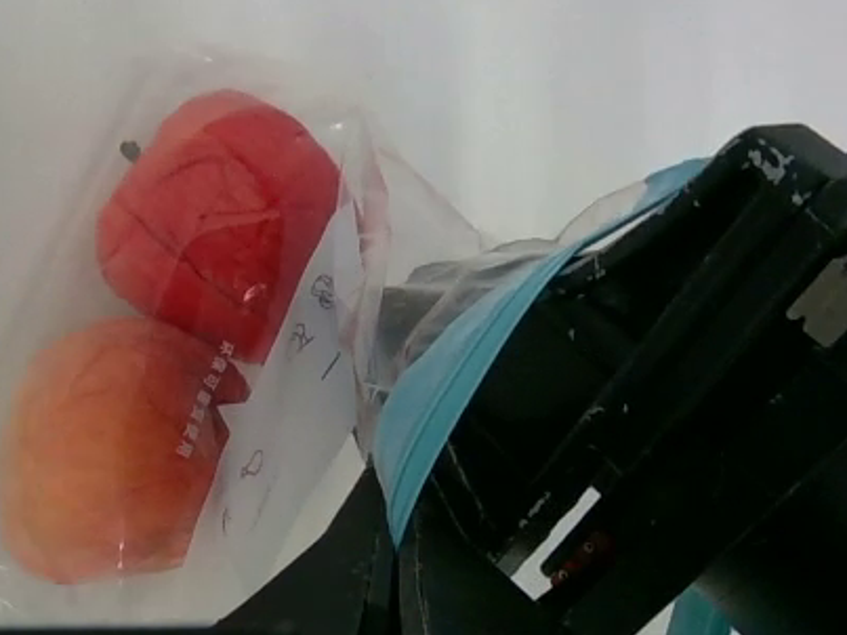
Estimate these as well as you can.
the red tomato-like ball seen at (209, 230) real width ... 5.2 cm
